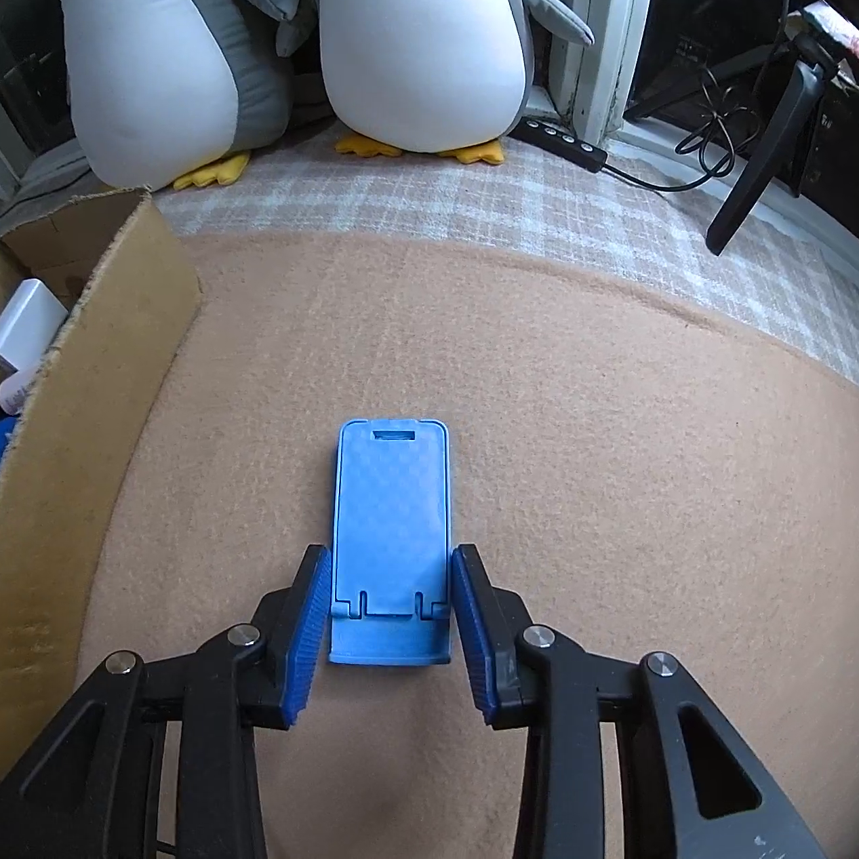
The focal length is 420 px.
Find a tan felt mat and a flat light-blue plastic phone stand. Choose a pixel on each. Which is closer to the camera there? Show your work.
Tan felt mat: pixel (626, 419), depth ~ 14.3 cm
Flat light-blue plastic phone stand: pixel (392, 514), depth ~ 11.9 cm
Compare the depths: 11.9 < 14.3
Answer: flat light-blue plastic phone stand
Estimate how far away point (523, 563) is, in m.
0.129
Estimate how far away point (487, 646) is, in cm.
7.3
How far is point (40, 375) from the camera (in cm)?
9.1
